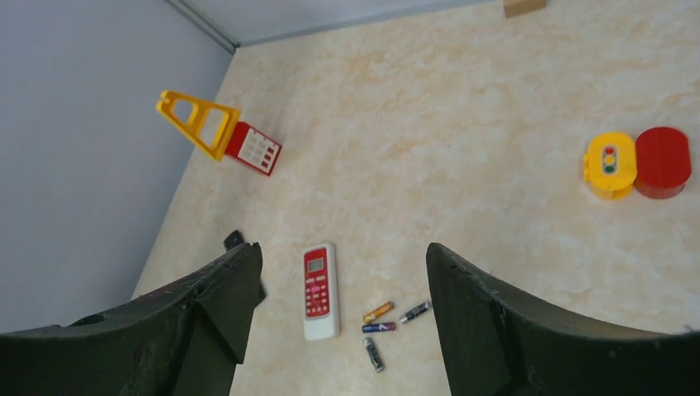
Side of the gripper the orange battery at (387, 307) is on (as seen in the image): right
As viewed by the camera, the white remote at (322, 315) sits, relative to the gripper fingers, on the left.
